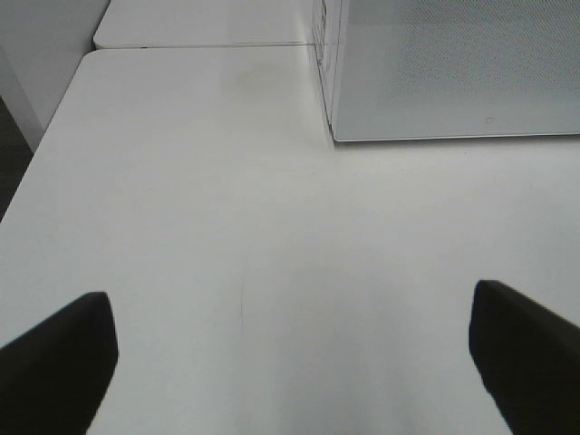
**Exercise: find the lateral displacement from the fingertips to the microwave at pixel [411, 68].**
Right by 12.9 cm.

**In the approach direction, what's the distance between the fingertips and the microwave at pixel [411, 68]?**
36.4 cm.

